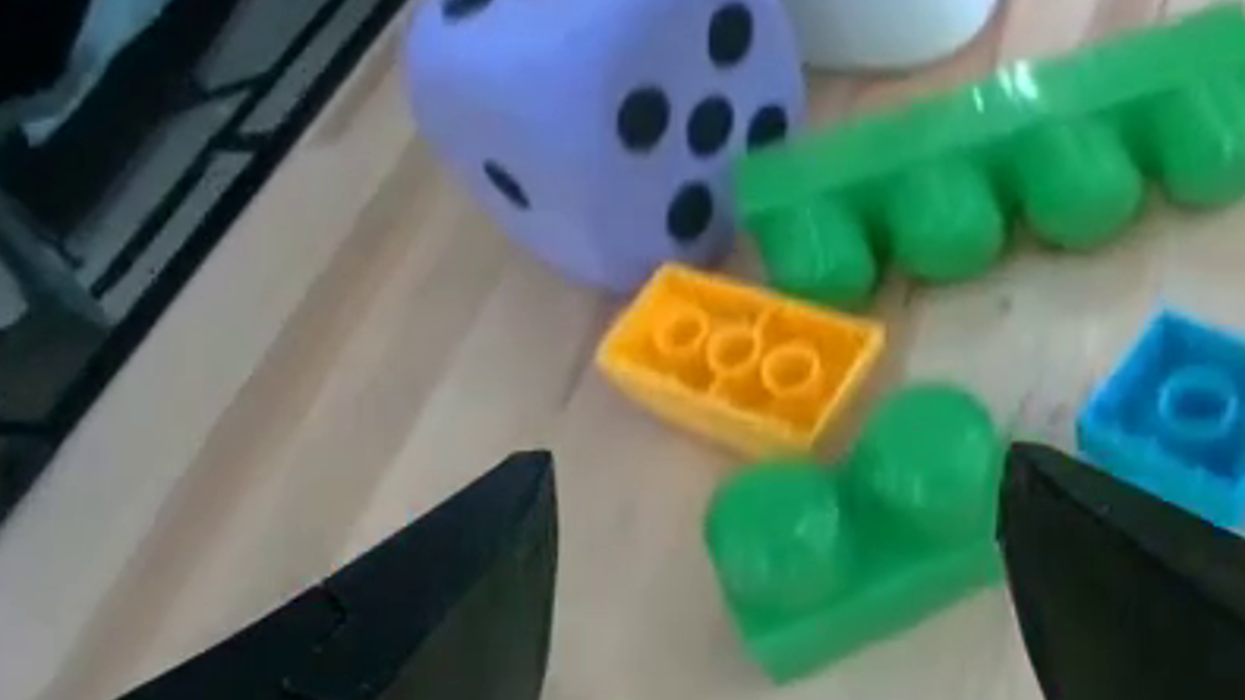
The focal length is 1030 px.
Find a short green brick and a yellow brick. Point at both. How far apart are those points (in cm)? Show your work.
Short green brick: pixel (852, 528), depth ≈ 19.1 cm
Yellow brick: pixel (742, 361), depth ≈ 24.3 cm
Offset in the image plane ≈ 3.5 cm
Depth offset = 24.3 − 19.1 = 5.2 cm
Total distance = √(offset in the image plane² + depth offset²) = √(3.5² + 5.2²) = 6.3 cm
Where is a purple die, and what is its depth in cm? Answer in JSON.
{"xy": [600, 86], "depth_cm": 23.6}
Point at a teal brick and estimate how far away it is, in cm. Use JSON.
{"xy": [1199, 411], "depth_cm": 19.2}
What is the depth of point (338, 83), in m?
0.431
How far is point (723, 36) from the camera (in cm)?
25.2
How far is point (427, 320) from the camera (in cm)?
31.5
